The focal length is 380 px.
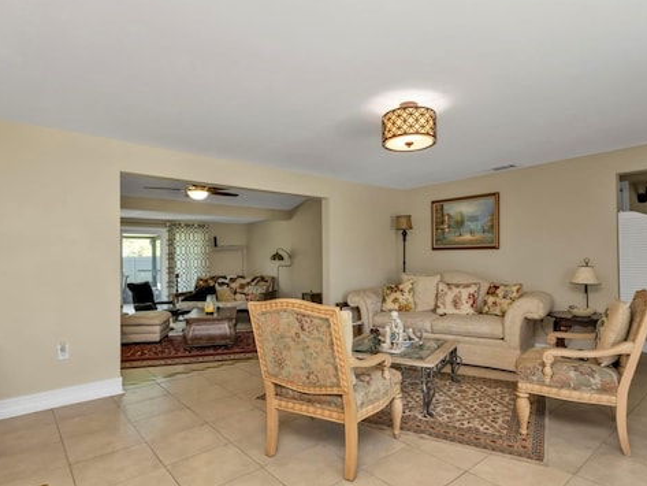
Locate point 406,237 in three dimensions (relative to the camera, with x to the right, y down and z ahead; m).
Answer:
(1.42, -0.08, 6.28)

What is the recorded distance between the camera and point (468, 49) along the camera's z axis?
2.06 meters

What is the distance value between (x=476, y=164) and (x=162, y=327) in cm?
493

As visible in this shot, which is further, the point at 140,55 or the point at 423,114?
the point at 423,114

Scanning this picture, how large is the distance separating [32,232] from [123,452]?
2.01 meters

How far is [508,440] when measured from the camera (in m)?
2.42

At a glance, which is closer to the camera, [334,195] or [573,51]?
[573,51]

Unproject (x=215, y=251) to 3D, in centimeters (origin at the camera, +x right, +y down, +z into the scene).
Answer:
(-270, 22, 980)

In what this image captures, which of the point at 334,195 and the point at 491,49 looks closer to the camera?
the point at 491,49

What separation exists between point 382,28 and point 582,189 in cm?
371

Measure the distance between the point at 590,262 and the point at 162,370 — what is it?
5.07 meters

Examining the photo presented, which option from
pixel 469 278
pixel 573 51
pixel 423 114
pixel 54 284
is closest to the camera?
pixel 573 51

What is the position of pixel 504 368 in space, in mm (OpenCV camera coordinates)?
(1938, 1347, 3899)

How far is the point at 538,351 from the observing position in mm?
2768

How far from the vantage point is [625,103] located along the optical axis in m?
2.76

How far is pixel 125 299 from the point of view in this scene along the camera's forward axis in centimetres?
893

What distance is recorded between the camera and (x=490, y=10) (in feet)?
5.67

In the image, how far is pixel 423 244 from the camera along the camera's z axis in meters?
6.03

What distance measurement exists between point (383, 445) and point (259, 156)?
3.14m

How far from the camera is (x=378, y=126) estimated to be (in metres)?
3.28

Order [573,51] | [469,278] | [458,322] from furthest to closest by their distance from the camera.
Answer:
[469,278]
[458,322]
[573,51]

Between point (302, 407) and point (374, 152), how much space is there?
2.76 m

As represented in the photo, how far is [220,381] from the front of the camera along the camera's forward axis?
12.7 ft
